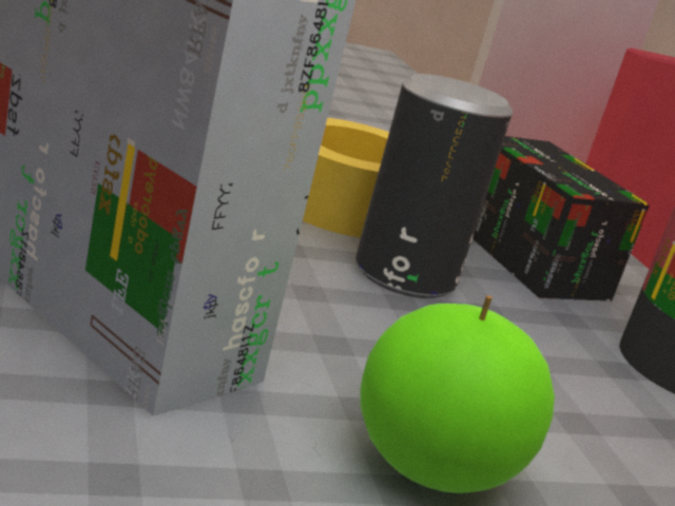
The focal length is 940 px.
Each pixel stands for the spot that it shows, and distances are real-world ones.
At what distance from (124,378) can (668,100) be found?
1.130m

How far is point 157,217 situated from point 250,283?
2.01 inches

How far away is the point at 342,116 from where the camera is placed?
0.917 meters

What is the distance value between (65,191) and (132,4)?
0.309ft

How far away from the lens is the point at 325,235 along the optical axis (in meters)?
0.623

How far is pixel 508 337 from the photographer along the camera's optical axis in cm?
37.3

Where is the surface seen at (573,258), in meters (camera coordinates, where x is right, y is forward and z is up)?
(0.152, 0.606, -0.004)

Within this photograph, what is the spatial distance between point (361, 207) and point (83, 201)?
25.2 cm

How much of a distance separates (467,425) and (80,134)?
20.1cm

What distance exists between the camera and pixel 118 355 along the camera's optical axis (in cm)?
40.3

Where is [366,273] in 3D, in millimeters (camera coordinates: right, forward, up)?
(18, 570, -12)

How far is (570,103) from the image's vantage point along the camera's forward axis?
162.3 cm

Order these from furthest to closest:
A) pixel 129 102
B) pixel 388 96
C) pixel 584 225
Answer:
pixel 388 96 > pixel 584 225 > pixel 129 102

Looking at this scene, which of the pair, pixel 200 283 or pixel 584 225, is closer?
pixel 200 283

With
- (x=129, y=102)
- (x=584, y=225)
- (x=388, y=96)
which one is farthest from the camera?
(x=388, y=96)

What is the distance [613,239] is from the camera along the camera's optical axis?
0.612 meters

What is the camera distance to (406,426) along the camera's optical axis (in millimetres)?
362

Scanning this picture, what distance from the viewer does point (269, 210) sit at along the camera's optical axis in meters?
0.387

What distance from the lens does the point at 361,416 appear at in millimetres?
431

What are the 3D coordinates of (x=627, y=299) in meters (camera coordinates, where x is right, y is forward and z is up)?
(0.199, 0.647, -0.032)

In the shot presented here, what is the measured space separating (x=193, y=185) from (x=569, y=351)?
0.284 m
